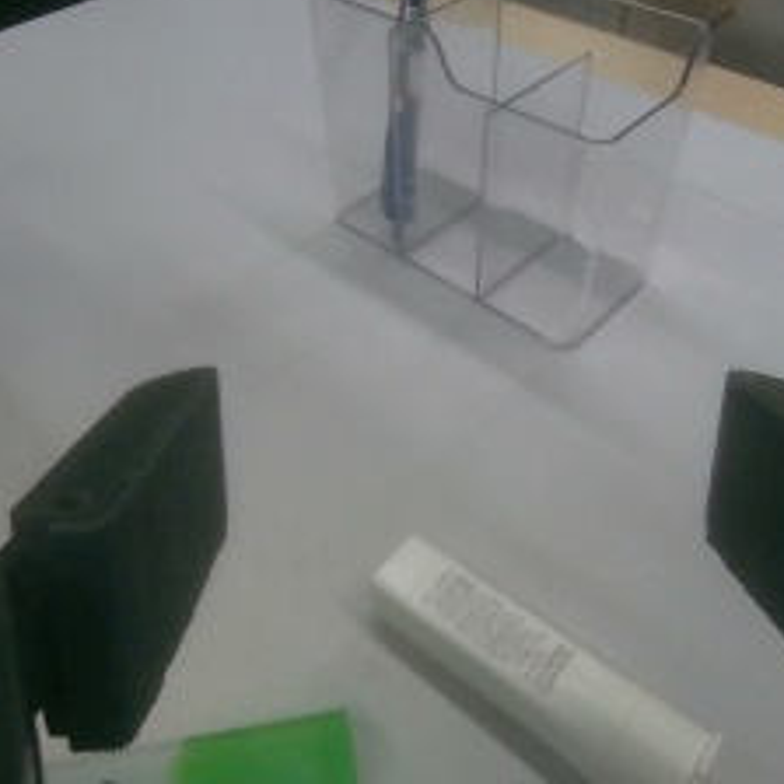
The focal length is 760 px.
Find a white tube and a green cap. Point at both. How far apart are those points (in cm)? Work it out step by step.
White tube: at (544, 663), depth ≈ 18.0 cm
Green cap: at (260, 750), depth ≈ 17.6 cm
Offset in the image plane ≈ 6.9 cm
Depth offset = 18.0 - 17.6 = 0.4 cm
Distance = √(offset in the image plane² + depth offset²) = √(6.9² + 0.4²) = 6.9 cm
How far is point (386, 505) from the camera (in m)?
0.237
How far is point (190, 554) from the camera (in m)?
0.086
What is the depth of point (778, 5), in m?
2.082
